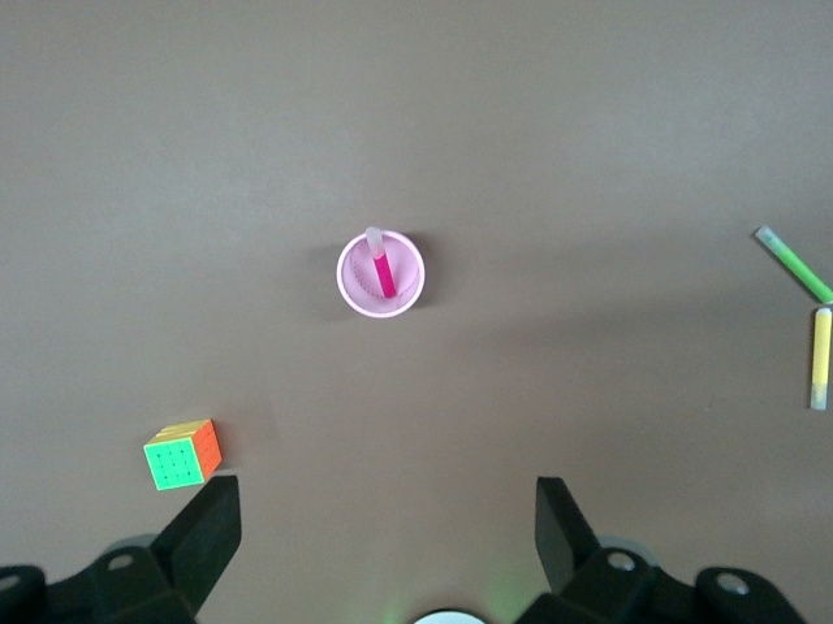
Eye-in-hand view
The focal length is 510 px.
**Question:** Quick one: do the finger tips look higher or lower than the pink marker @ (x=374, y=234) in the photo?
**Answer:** lower

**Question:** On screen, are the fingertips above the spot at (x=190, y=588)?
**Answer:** yes

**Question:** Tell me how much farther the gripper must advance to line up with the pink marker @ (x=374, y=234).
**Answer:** 34.5 cm

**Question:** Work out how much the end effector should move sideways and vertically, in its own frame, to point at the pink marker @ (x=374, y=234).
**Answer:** 3.6 cm left, then 11.4 cm up

